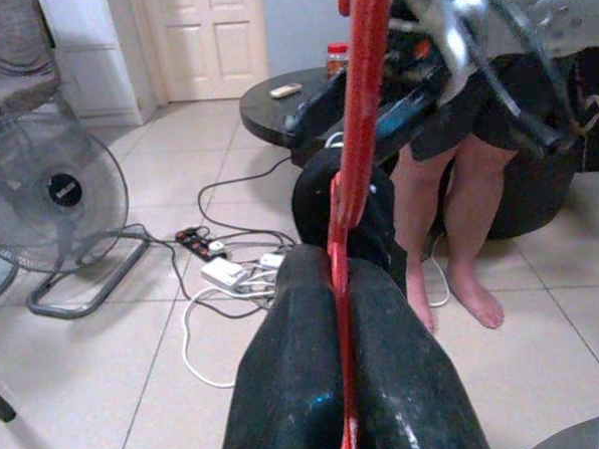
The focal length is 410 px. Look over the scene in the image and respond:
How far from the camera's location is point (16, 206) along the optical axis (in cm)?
102.8

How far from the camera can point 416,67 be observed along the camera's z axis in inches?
9.26

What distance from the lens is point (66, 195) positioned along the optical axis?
1081 mm

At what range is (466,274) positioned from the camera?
45.50 inches

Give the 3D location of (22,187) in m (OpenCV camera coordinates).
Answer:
(-0.709, -0.095, 1.037)

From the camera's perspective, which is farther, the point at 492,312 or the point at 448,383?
the point at 492,312

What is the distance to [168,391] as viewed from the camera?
0.943m

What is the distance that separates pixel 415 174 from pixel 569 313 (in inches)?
23.23

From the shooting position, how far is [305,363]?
58 mm

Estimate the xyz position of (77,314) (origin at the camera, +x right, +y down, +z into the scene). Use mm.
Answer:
(-614, 251, 1121)

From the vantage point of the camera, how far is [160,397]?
933 mm

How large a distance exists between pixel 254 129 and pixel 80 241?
0.608 m

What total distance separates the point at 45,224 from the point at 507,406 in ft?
4.001

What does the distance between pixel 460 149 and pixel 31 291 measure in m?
1.255

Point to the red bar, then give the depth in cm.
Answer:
(360, 107), 6.4 cm

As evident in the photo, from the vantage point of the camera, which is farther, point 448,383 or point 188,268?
point 188,268

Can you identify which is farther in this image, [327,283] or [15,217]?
[15,217]

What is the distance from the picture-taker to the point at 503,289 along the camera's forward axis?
1175 mm
